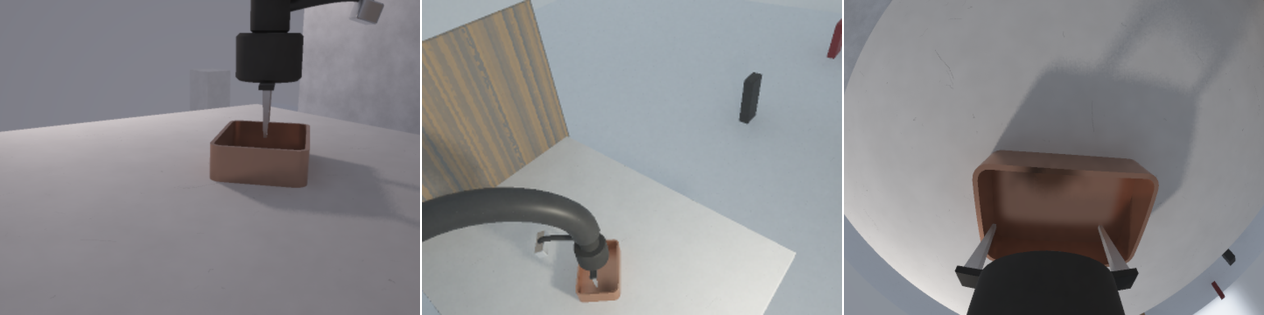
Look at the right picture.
the spot at pixel (x=1199, y=234) behind the tray located at (x=1062, y=203) (depth) (millimeters): 31
depth of the spot at pixel (x=1182, y=59) (millimeters): 154
range to the spot at pixel (x=982, y=139) (millimeters): 178
camera depth of the spot at pixel (x=1228, y=258) (millimeters): 1024
d(the spot at pixel (x=1182, y=59), the tray located at (x=1062, y=203)) (millimeters): 209
